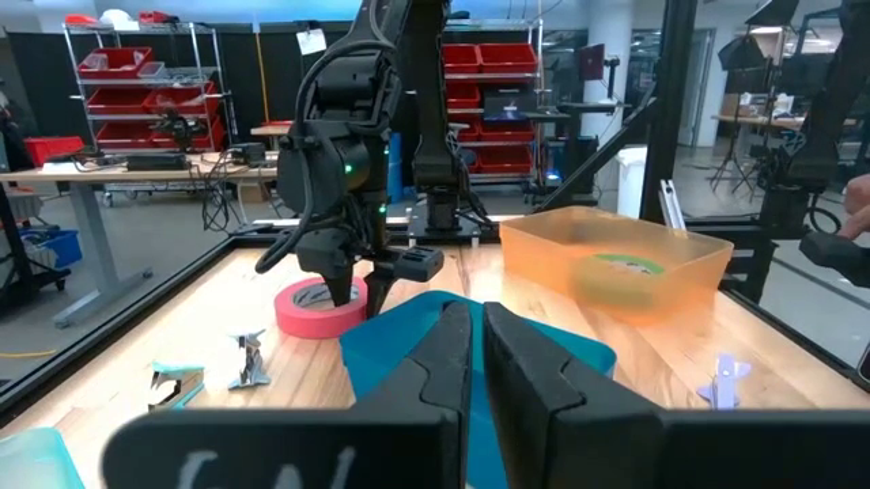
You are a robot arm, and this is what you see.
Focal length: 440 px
What lateral and vertical jog brings the TCP onto the line toward the stapler @ (182, 374)? No need to be exact.
Left: 248 mm, then down: 192 mm.

How far away is the pink tape from the hand's fingertips? No need to be exact.
397 mm.

Tell me how much farther the gripper must advance to line up with the stapler @ (182, 374). No need to be exact.
244 mm.

